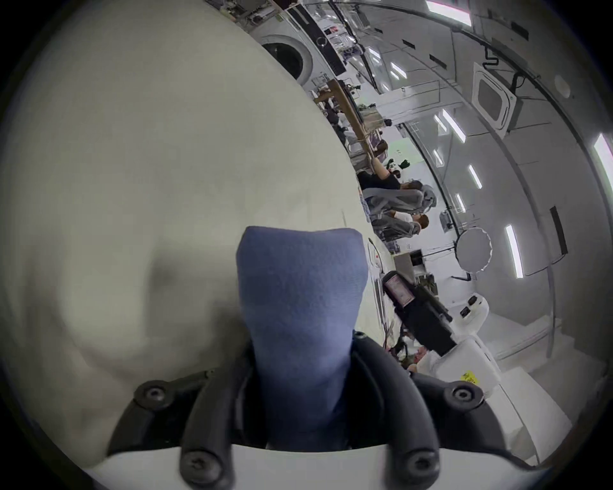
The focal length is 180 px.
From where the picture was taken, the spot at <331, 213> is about 0.389 meters away.
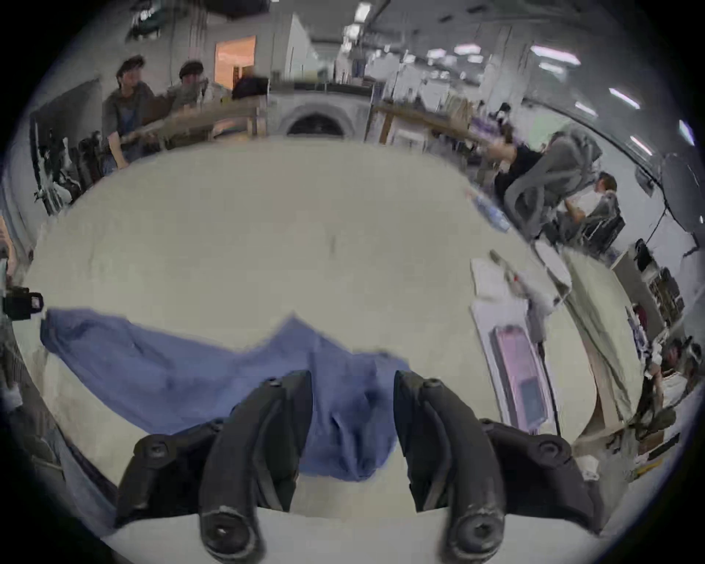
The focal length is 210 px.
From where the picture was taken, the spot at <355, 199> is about 0.435 meters away.
